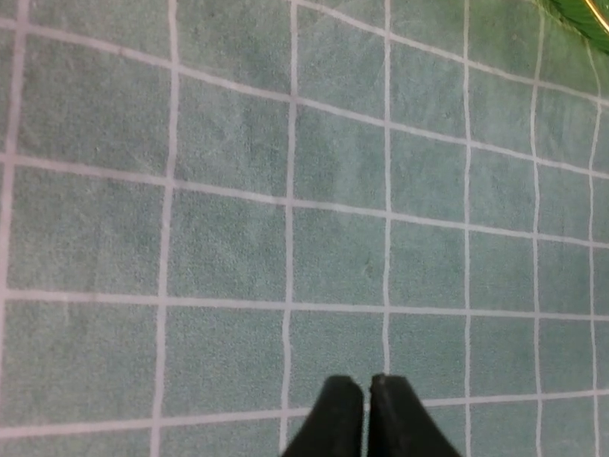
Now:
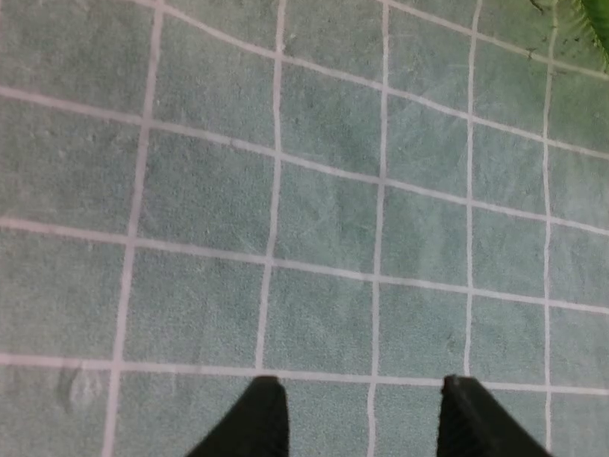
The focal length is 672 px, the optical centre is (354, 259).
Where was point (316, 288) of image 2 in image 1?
[223, 212]
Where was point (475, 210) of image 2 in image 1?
[394, 132]
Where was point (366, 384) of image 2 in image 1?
[281, 311]
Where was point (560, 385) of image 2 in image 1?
[479, 309]
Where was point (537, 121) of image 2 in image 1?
[457, 41]
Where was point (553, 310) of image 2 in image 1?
[473, 234]
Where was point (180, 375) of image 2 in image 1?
[74, 304]
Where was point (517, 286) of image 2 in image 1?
[437, 210]
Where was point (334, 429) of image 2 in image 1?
[247, 357]
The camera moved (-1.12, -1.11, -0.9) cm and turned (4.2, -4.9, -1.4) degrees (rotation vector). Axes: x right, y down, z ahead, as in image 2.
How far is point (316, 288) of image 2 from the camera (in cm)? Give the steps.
In image 1: (223, 212)
Lens distortion: small
Corrected for the turn = (223, 212) rotated by (-4.2, 4.9, 1.4) degrees = (283, 259)
Shift in x = 283 - 316 = -33 px
Pixels from centre = 283 - 354 = -71 px
Depth = (focal length * move right - pixels from centre * move ahead) / shift = (672 * (-1.12) - (-71) * (-0.9)) / (-33) = (-752.64 - 63.9) / (-33) = -816.54 / (-33) = 24.7 cm
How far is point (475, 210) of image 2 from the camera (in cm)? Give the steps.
In image 1: (394, 132)
Lens distortion: small
Corrected for the turn = (394, 132) rotated by (-4.2, 4.9, 1.4) degrees = (454, 183)
Shift in y = 183 - 210 = -27 px
Pixels from centre = 183 - 259 = -76 px
Depth = (focal length * move down - pixels from centre * move ahead) / shift = (672 * (-1.11) - (-76) * (-0.9)) / (-27) = (-745.92 - 68.4) / (-27) = -814.32 / (-27) = 30.2 cm
